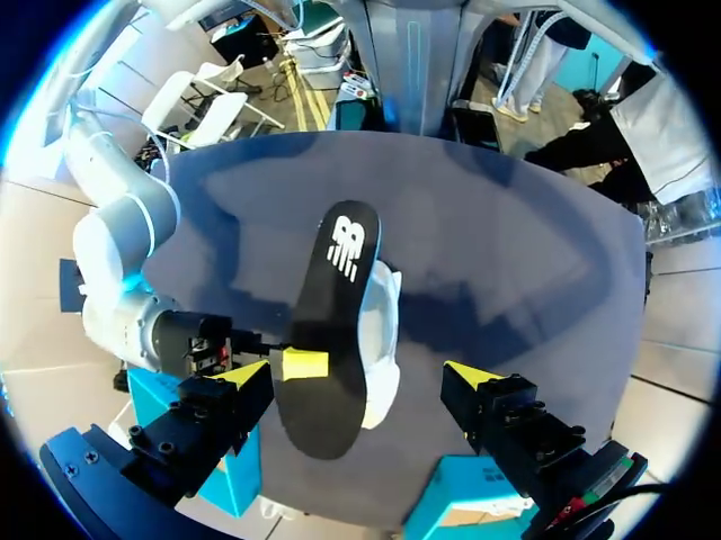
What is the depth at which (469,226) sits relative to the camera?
15.51 inches

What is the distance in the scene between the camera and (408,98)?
588mm

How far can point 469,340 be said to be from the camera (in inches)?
14.98

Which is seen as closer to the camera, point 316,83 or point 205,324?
point 205,324

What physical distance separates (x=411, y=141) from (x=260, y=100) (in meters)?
1.748

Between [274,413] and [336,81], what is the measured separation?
5.887 feet

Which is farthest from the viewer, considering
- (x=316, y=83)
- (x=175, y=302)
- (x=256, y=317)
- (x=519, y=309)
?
(x=316, y=83)

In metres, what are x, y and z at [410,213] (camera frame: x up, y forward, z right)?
(0.113, 0.413, 0.094)

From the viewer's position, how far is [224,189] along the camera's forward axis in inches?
19.11

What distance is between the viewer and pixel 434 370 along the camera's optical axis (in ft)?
1.268

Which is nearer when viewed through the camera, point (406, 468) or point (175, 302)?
point (175, 302)

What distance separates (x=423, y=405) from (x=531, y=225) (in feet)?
1.332

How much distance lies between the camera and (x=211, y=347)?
0.169m

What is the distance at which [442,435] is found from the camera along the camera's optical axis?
1.219 feet

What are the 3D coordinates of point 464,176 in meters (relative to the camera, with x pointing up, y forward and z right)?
(0.193, 0.400, 0.206)

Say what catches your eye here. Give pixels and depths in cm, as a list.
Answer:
- shoe (388, 336): 31.2 cm
- insole (332, 327): 20.3 cm

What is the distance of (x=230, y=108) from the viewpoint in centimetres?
92.9

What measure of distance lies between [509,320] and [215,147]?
2.679ft
